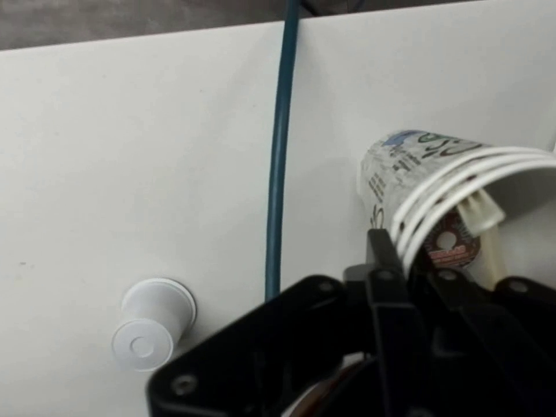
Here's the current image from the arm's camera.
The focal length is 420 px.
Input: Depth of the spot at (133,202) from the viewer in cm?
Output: 28.9
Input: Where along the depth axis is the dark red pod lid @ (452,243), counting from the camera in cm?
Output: 19.2
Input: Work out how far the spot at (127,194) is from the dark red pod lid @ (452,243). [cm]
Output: 20.4
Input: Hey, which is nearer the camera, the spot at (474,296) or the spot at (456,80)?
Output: spot at (474,296)
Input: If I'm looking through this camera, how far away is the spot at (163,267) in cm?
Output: 30.1
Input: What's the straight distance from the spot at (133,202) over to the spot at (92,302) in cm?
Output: 7.8
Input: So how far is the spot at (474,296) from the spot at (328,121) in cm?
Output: 18.9
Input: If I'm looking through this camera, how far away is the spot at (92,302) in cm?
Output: 30.5
